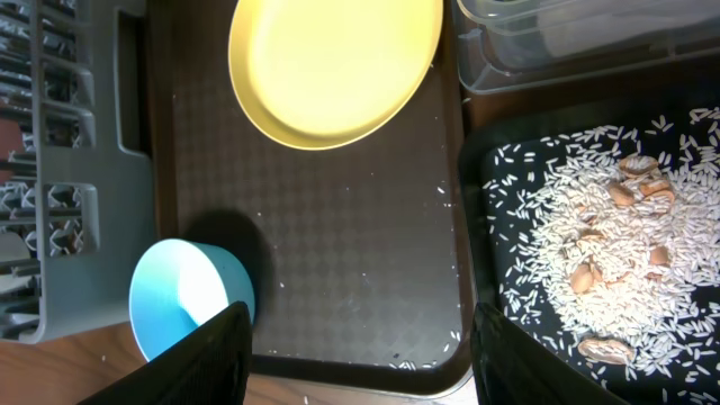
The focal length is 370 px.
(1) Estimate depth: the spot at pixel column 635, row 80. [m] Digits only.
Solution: 0.214
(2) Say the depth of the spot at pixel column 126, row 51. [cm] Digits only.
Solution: 37.7
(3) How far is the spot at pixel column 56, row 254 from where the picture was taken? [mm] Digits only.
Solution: 310
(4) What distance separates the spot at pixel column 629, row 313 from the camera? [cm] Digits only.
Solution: 21.3
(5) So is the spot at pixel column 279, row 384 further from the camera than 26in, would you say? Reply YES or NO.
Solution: NO
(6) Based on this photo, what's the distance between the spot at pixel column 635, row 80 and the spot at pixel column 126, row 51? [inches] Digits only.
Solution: 17.5
